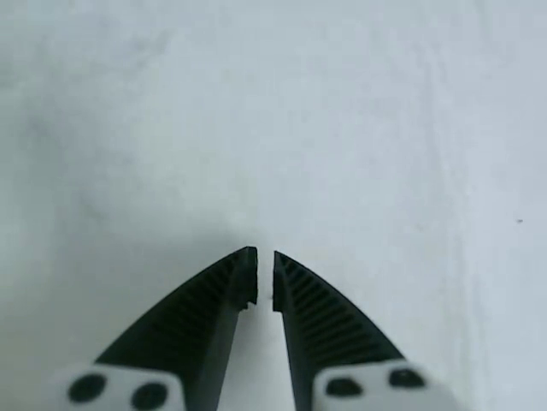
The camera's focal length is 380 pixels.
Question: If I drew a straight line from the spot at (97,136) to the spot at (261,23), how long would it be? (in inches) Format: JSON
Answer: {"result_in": 3.2}

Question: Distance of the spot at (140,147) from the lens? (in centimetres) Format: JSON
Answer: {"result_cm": 15.5}

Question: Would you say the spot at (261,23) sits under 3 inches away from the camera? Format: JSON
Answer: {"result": false}

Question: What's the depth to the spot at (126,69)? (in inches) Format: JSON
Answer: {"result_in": 6.2}

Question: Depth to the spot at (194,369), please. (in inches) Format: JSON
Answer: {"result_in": 3.3}

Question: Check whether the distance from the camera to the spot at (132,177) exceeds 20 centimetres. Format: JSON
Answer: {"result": false}

